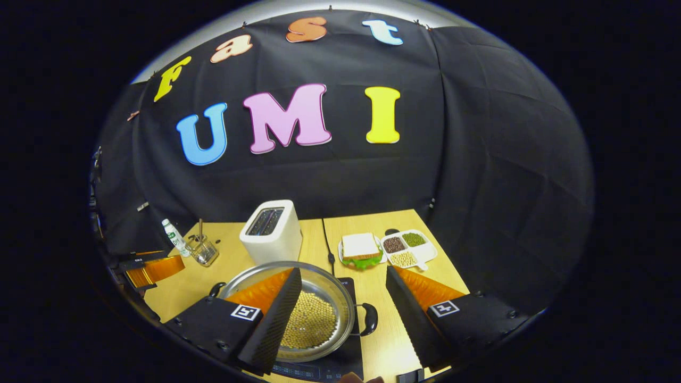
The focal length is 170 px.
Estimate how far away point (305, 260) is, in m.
0.523
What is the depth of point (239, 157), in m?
0.697
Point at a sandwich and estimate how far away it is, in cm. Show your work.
Position in the image: (363, 253)
Edges: (342, 251), (382, 251)
Apparent size = 382 - 342 = 40 px
True size: about 11.6 cm
Depth = focal length * true size / apparent size = 170 * 11.6 / 40 = 49.3 cm
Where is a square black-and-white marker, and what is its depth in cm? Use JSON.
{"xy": [443, 309], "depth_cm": 5.7}
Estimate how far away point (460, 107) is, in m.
0.606
